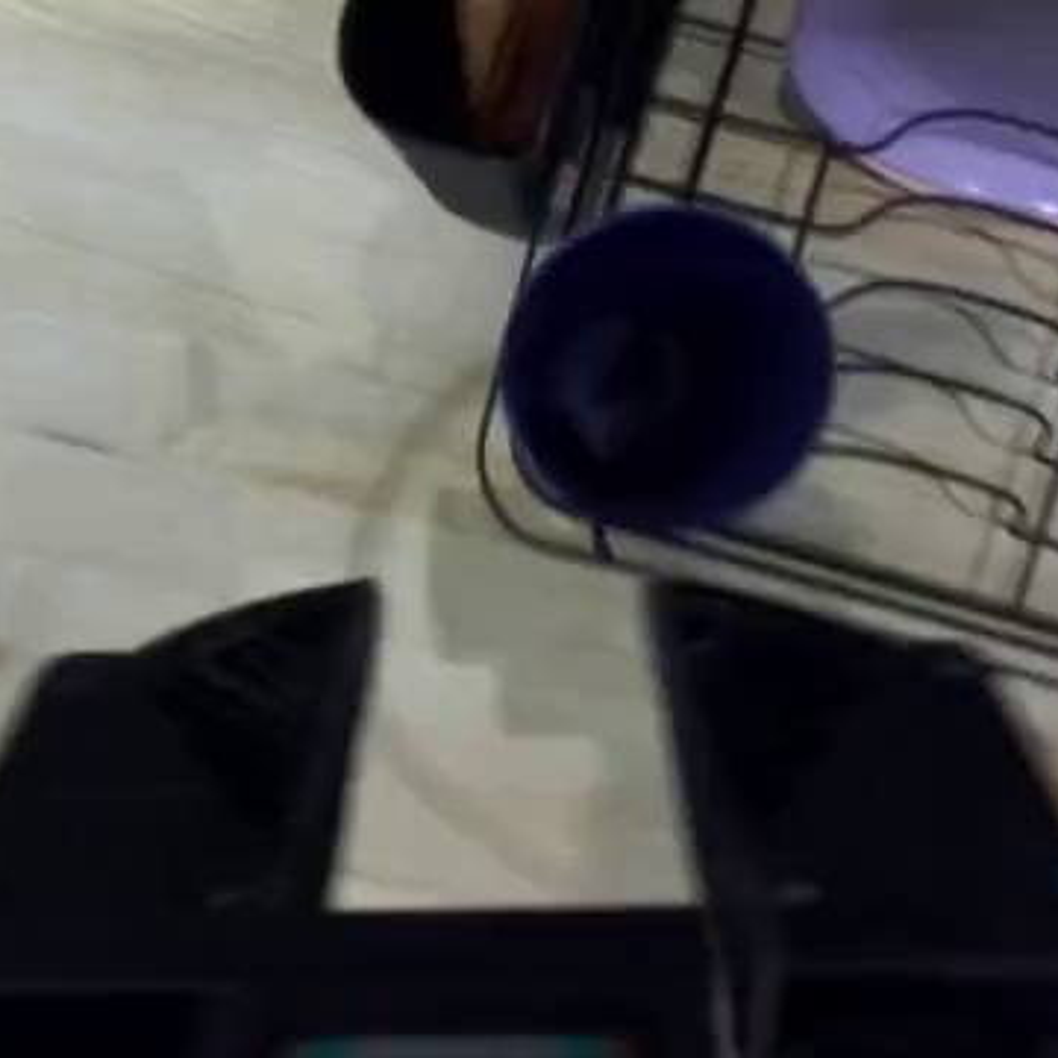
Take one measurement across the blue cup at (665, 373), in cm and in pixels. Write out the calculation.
True size ≈ 8.7 cm
Endpoints: (665, 210), (665, 527)
Size in pixels = 527 − 210 = 317 px
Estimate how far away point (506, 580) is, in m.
0.389
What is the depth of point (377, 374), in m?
0.384
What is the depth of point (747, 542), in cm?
38.7
